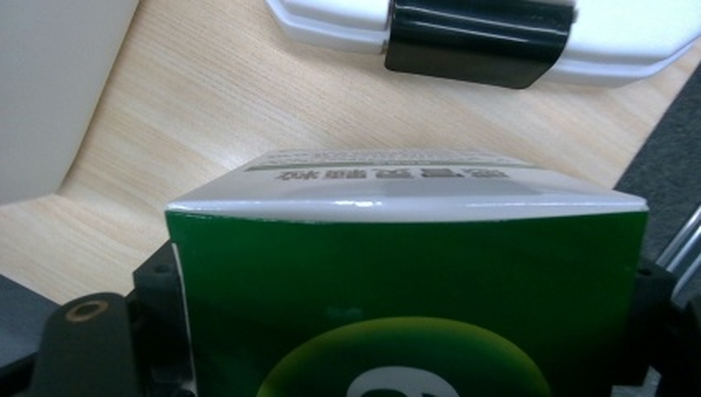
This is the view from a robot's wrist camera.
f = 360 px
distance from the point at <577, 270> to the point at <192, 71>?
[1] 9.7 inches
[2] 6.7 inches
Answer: 2
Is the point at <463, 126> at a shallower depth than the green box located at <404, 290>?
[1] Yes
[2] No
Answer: 2
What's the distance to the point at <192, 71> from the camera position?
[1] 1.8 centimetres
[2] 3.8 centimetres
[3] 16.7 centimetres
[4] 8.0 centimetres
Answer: 3
